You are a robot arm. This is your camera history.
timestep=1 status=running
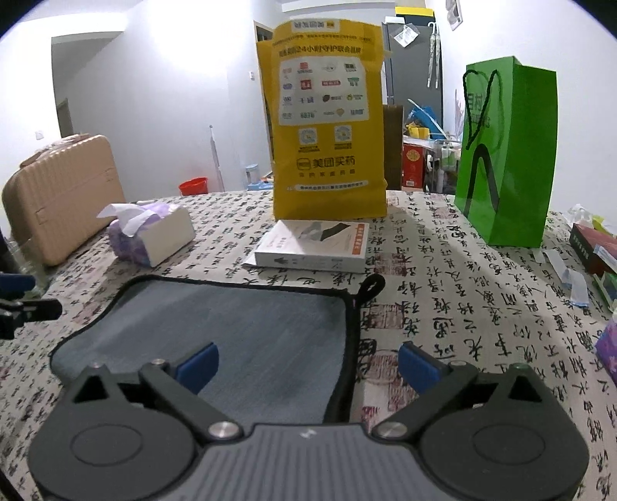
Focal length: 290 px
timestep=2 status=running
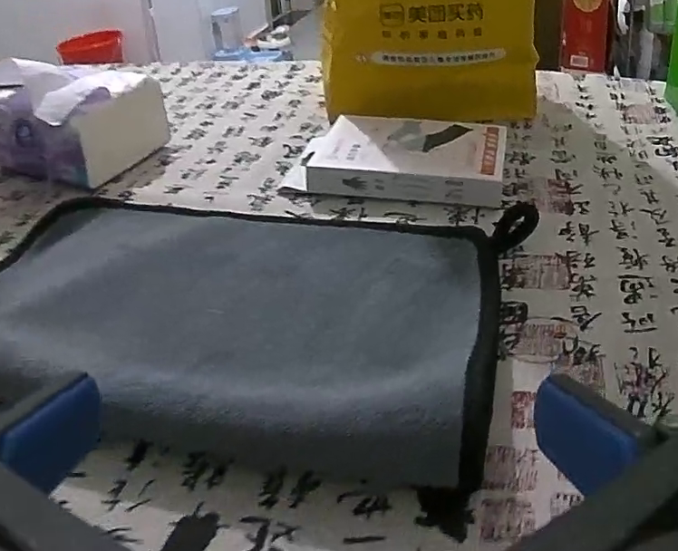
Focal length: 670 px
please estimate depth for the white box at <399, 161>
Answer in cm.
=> about 44.3 cm
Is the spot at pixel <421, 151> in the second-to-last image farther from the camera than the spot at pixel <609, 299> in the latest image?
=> yes
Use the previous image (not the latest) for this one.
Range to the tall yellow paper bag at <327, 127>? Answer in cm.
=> about 33.5 cm
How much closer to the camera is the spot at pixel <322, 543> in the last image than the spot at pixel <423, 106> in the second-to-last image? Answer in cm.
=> 202.9 cm
